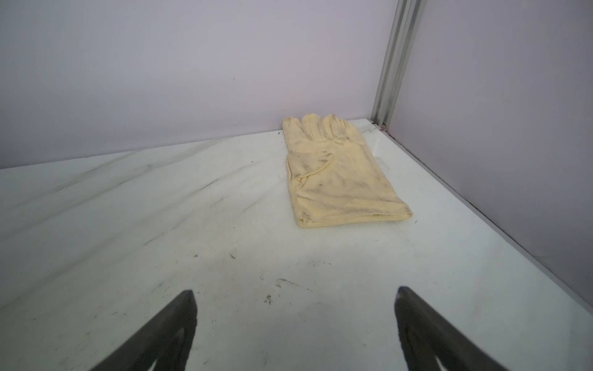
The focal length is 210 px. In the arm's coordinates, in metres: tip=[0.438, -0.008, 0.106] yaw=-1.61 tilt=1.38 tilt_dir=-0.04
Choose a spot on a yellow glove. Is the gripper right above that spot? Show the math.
Yellow glove: pixel (340, 179)
Where the gripper would land: (294, 361)
Error right in the picture ~ 0.063 m
Error up in the picture ~ 0.181 m
Picture right, in the arm's axes = (cos(yaw), sin(yaw)) = (cos(-1.61), sin(-1.61)) = (-0.039, -0.999)
Picture up, in the arm's axes = (-sin(yaw), cos(yaw)) = (0.999, -0.039)
Move = error right * picture right + error up * picture up = 0.063 * (-0.039, -0.999) + 0.181 * (0.999, -0.039) = (0.178, -0.070) m
New position = tip + move = (0.438, -0.008) + (0.178, -0.070) = (0.616, -0.078) m
Distance to move = sqrt(0.178**2 + (-0.070)**2) = 0.191 m
Lined up (within 0.02 m)? 0.191 >= 0.02, so no
